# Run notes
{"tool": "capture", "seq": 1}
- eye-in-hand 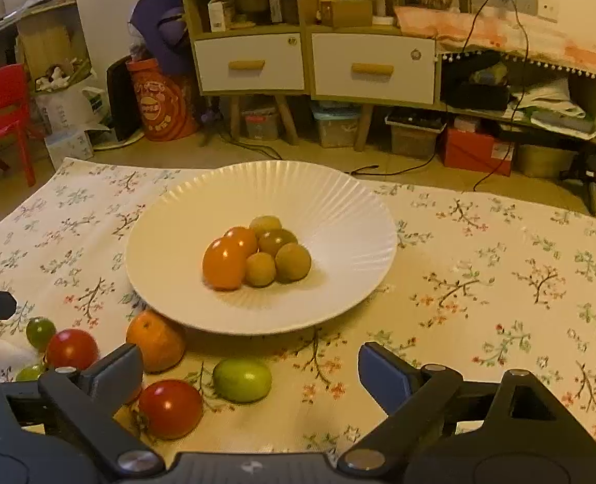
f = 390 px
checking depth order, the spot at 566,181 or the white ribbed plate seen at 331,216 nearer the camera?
the white ribbed plate seen at 331,216
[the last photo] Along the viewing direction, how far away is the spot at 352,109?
119.7cm
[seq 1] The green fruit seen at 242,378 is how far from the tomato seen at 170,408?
4.6cm
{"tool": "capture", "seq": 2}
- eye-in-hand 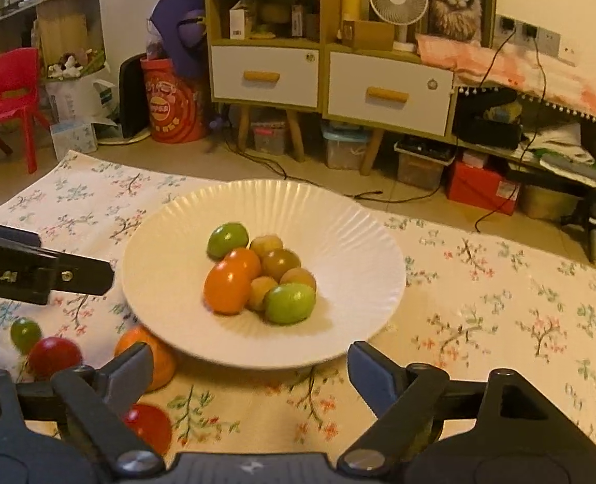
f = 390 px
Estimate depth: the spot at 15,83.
124.6cm
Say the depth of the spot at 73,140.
131.6cm
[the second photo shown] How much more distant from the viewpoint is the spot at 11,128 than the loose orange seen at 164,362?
128.8cm
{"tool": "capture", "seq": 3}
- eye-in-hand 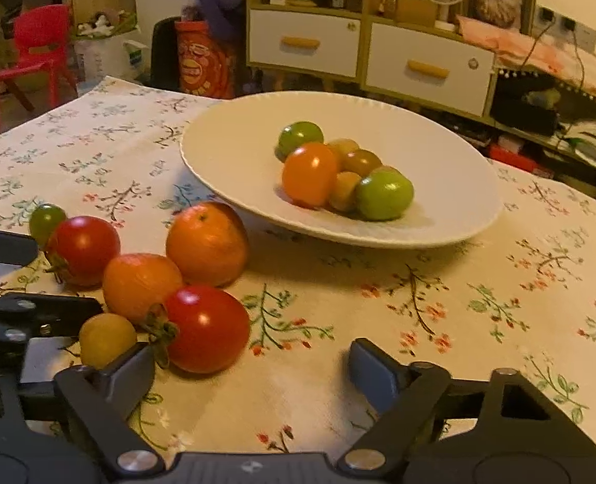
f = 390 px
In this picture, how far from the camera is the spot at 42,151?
31.0cm
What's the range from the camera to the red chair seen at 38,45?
123.0cm
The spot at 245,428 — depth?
13.1cm
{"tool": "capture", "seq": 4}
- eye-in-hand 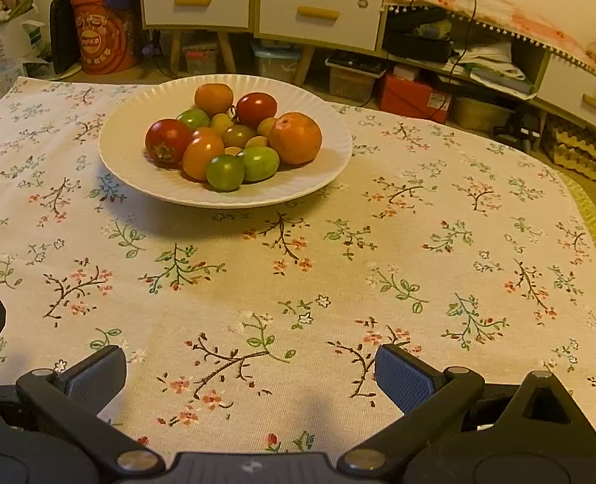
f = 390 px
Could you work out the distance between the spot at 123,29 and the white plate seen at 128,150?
124.8cm
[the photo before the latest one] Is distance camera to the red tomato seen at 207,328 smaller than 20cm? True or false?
true
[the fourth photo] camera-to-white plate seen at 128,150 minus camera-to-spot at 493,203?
-5.1cm
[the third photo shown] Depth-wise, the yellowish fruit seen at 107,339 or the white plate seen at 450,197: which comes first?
the yellowish fruit
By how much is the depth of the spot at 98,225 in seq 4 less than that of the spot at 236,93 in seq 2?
92.1cm
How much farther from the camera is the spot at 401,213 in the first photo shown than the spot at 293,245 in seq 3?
15.0cm
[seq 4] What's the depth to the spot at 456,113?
117.3cm
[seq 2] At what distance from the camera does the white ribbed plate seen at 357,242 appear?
31.8cm
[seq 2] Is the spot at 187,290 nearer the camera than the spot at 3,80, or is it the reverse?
the spot at 187,290
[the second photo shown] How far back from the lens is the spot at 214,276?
26.2cm
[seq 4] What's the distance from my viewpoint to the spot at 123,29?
117.8cm
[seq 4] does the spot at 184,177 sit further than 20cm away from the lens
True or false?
true
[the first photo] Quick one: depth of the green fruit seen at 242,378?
21.3cm
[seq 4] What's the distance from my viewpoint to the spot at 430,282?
26.1cm
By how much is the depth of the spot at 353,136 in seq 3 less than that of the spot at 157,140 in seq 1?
111.8cm
